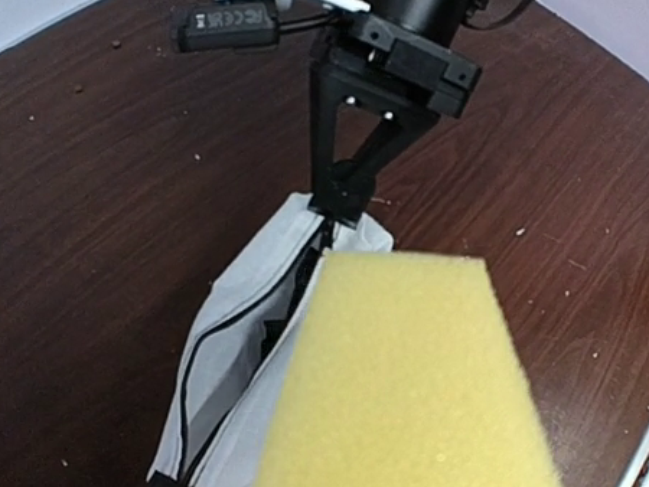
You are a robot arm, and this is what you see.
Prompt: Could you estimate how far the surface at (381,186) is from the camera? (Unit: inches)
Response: Approximately 15.3 inches.

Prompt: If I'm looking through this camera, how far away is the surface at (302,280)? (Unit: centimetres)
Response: Approximately 26.6 centimetres.

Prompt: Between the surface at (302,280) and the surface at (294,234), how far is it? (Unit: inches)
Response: Approximately 1.0 inches.

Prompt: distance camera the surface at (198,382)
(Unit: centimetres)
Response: Approximately 22.4 centimetres.

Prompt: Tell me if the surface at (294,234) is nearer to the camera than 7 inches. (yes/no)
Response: No.

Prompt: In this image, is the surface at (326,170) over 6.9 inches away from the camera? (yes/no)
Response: Yes.

